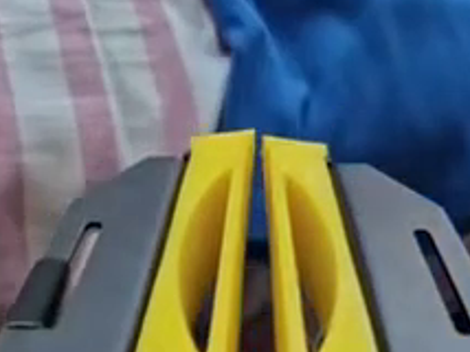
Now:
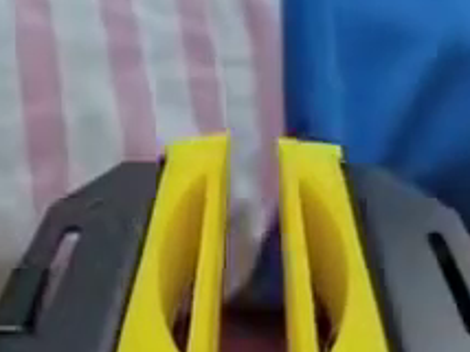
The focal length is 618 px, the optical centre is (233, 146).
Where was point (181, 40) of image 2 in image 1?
[50, 15]
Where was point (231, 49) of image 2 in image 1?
[112, 20]
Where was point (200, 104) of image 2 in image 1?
[75, 73]
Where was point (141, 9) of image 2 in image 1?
out of view
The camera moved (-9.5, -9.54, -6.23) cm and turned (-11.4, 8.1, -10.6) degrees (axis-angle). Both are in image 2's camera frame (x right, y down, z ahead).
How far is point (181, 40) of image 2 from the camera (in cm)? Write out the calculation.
In image 1: (50, 15)
Lens distortion: too large to triangulate
Depth by eye ≈ 35.1 cm
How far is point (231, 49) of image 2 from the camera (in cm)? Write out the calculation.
In image 1: (112, 20)
Lens distortion: small
Corrected for the turn = (112, 20) rotated by (11.4, -8.1, 10.6) degrees = (47, -154)
Parallax in y = -154 - 49 = -203 px
Pixels from centre = -154 - 146 = -300 px
Depth = (focal length * move down - pixels from centre * move ahead) / parallax = (618 * (-9.54) - (-300) * (-6.23)) / (-203) = (-5895.72 - 1869) / (-203) = -7764.72 / (-203) = 38.2 cm
